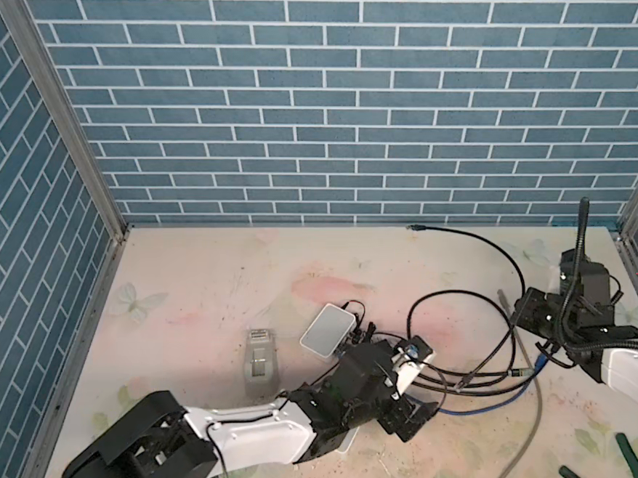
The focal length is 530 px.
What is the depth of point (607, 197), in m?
1.23
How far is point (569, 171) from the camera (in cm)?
116.7
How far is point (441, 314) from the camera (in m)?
1.09
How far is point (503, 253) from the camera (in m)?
0.99
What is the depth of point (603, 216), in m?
1.27
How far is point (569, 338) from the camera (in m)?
0.70
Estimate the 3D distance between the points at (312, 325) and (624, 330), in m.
0.56
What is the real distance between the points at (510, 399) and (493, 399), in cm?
3.0
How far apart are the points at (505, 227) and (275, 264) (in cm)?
54.6
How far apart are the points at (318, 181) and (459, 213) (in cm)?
34.4
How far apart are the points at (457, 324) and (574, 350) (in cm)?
39.2
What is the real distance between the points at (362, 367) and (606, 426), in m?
0.52
